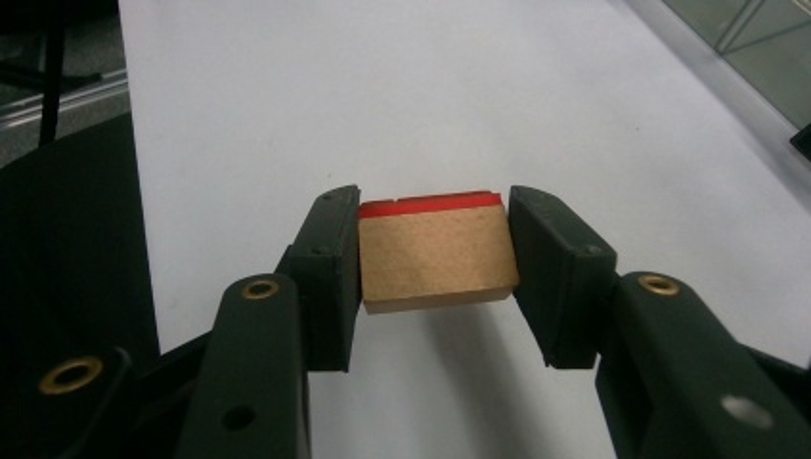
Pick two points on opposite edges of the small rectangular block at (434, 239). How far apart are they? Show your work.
Real size ≈ 2.6 cm
Edges: (430, 196), (442, 305)
Size in the image = √((442 - 430)² + (305 - 196)²) = 110 px
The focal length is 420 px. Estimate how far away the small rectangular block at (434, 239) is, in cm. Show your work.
Depth = focal length · real size / size in the image = 420 · 2.6 / 110 = 9.9 cm
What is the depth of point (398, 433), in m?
0.116
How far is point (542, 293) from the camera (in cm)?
8.2
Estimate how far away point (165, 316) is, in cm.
13.5
